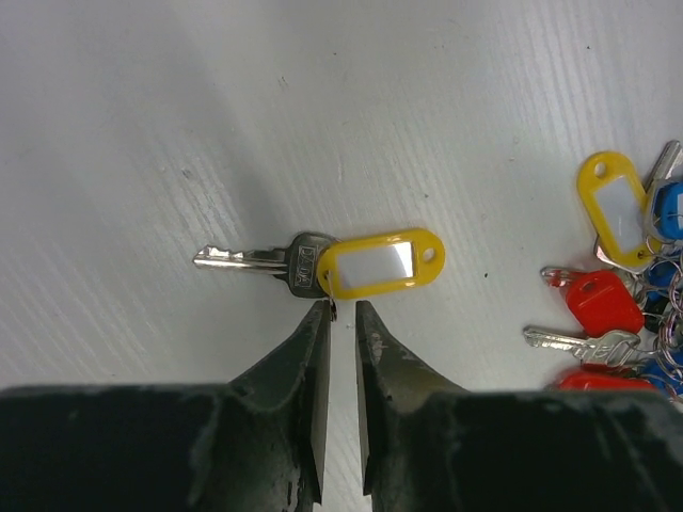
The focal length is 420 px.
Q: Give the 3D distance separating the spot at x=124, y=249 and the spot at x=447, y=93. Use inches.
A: 4.8 inches
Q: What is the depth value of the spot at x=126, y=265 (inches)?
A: 5.6 inches
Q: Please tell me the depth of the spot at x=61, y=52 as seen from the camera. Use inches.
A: 4.8 inches
